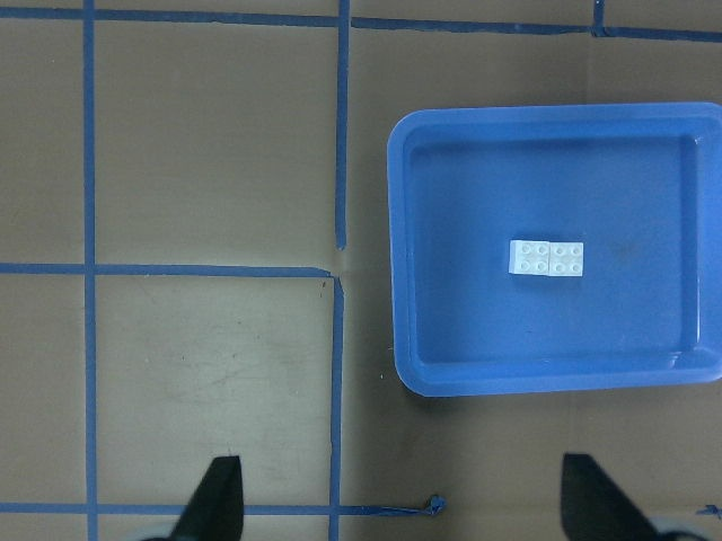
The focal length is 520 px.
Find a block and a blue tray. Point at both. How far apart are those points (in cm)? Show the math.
Block: at (527, 254), depth ≈ 49.9 cm
Blue tray: at (617, 179), depth ≈ 51.6 cm
Gap across the image ≈ 12.0 cm
Depth gap = 51.6 - 49.9 = 1.7 cm
Distance = √(gap across the image² + depth gap²) = √(12.0² + 1.7²) = 12.1 cm
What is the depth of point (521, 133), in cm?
50.0
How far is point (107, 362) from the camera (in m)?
0.513
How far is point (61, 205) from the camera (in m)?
0.502
